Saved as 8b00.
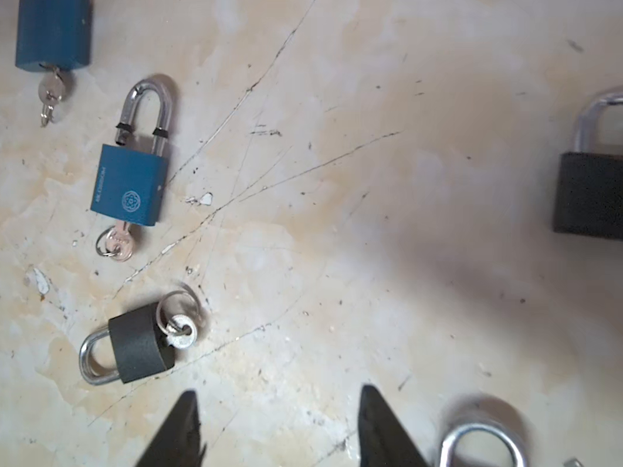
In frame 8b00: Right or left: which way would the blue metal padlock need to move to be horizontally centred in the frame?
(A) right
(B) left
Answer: (A)
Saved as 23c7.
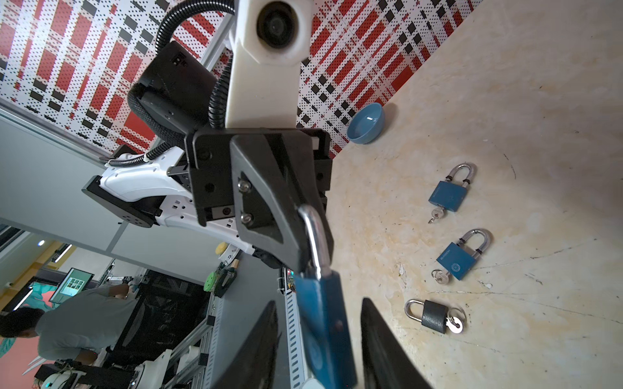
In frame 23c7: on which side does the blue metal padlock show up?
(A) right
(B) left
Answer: (A)
